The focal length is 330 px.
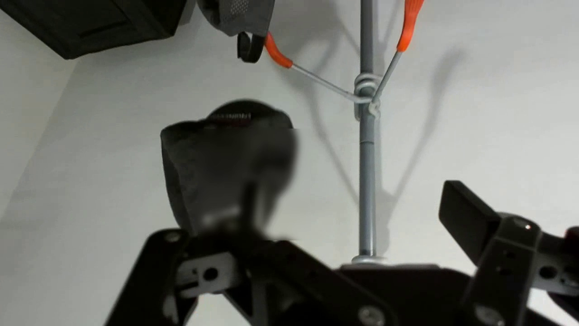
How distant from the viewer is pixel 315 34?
39.66 inches

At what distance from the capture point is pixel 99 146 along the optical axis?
3.751 ft

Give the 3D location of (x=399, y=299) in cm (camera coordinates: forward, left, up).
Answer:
(8.4, -2.7, -3.4)

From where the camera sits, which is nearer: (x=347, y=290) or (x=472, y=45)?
(x=347, y=290)

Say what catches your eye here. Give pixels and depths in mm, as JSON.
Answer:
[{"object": "cap", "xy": [226, 168], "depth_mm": 290}]

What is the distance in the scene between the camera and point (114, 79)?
1.278 metres

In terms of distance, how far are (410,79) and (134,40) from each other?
0.894m

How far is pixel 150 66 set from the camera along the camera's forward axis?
123.2 centimetres

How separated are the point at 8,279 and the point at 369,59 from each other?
122.7 centimetres

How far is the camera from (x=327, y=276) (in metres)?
0.084

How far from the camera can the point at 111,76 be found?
4.255ft

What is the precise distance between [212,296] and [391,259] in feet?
1.341

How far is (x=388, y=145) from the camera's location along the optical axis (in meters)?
0.770

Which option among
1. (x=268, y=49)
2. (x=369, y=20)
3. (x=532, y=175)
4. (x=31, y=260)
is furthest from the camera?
(x=31, y=260)

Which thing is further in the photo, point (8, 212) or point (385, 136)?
point (8, 212)

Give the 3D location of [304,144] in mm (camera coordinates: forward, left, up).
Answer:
(848, -33, 49)

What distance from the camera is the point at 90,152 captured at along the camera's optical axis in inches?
45.15

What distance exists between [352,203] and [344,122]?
0.700ft
